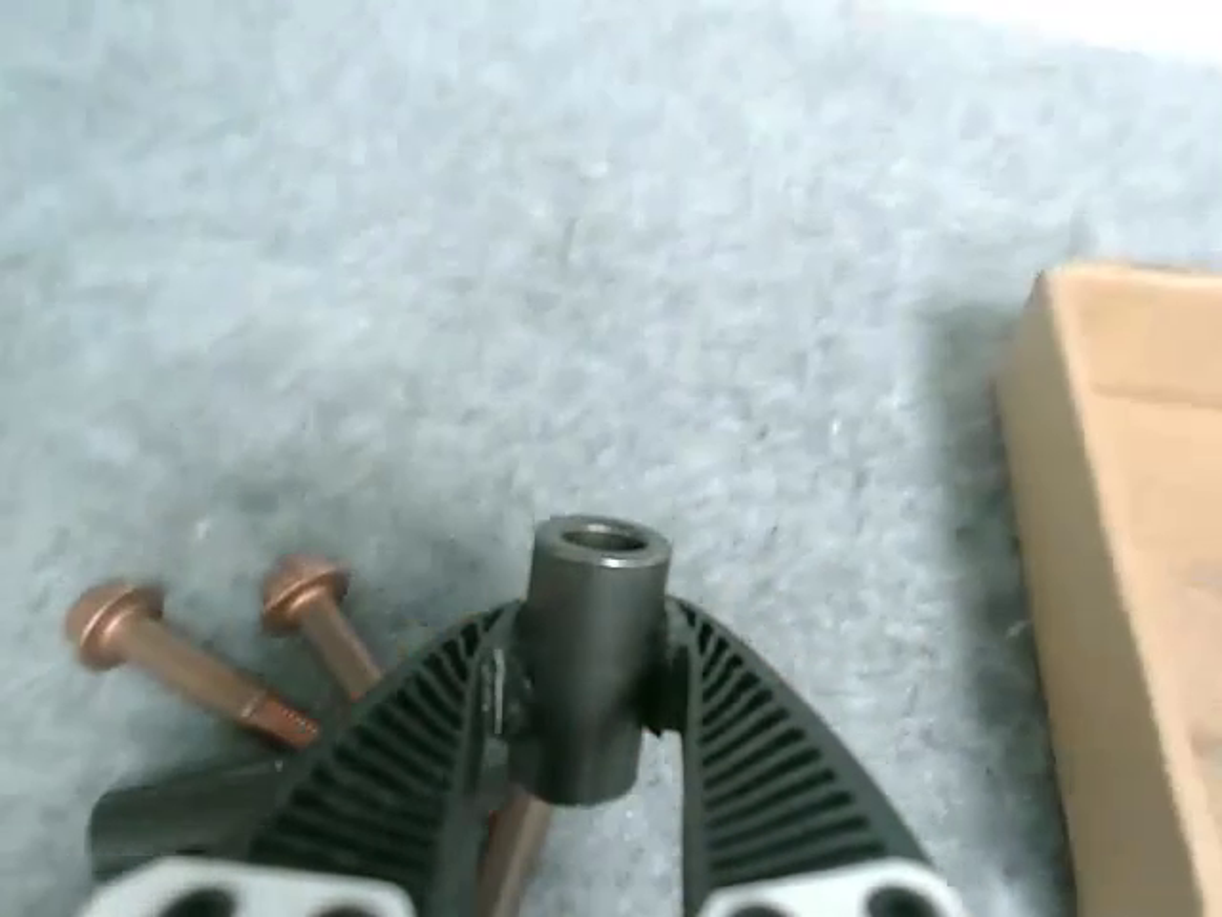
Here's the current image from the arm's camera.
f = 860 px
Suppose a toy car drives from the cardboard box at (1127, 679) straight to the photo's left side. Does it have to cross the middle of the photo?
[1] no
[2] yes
2
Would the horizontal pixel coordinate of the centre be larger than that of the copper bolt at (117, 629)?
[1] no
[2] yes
2
